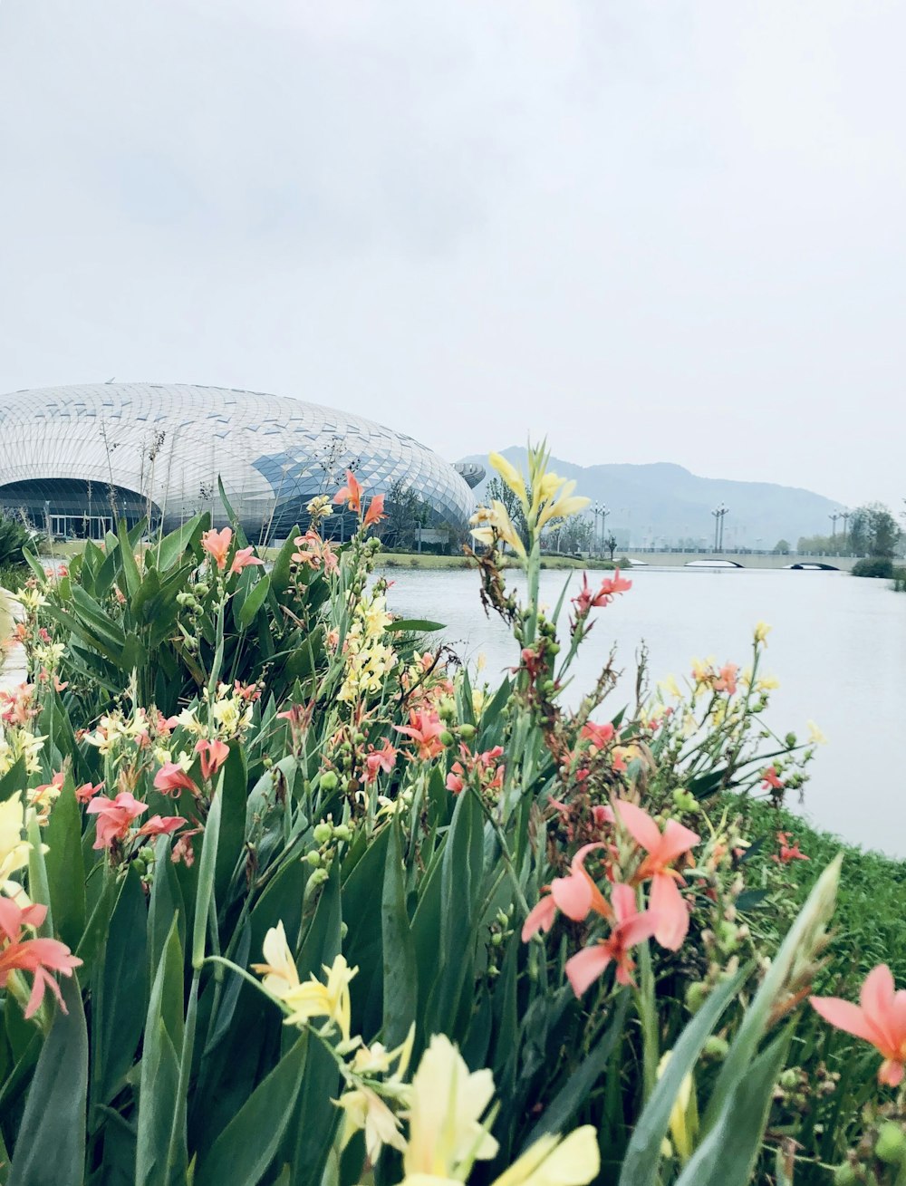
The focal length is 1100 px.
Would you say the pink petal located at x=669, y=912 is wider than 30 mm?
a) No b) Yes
a

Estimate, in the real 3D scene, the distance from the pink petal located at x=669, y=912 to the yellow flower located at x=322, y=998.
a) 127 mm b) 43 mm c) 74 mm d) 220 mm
d

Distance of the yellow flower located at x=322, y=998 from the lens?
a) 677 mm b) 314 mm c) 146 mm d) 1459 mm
a

